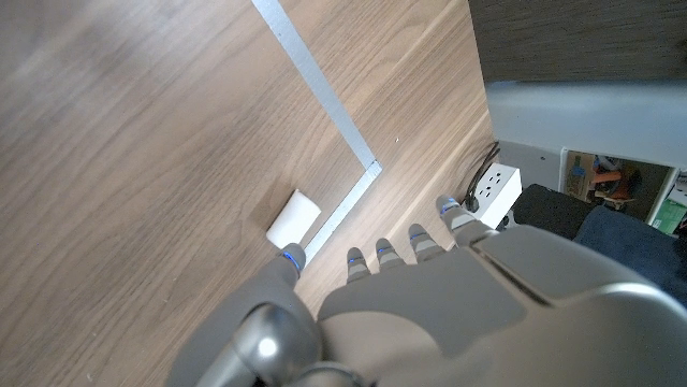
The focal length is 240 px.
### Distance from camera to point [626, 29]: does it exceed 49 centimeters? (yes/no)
Yes.

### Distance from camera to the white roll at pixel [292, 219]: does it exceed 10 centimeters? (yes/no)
Yes.

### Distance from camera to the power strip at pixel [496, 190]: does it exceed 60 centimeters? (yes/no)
No.

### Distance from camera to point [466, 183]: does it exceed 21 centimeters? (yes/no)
Yes.

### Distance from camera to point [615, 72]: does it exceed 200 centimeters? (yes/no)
No.

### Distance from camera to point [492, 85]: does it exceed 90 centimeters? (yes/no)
Yes.

